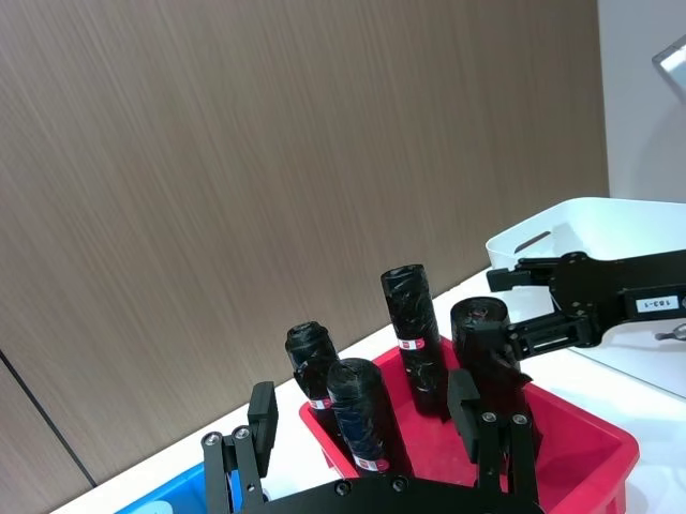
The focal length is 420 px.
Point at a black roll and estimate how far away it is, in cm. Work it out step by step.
Position in the image: (362, 407)
Edge pixels: (341, 429), (393, 412)
Size in pixels = √((393 − 341)² + (429 − 412)²) = 55 px
Physical size ≈ 4.0 cm
Depth = focal length × physical size ÷ size in pixels = 420 × 4.0 ÷ 55 = 30.5 cm
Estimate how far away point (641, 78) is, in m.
0.724
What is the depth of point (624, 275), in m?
0.273
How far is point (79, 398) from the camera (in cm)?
49.0
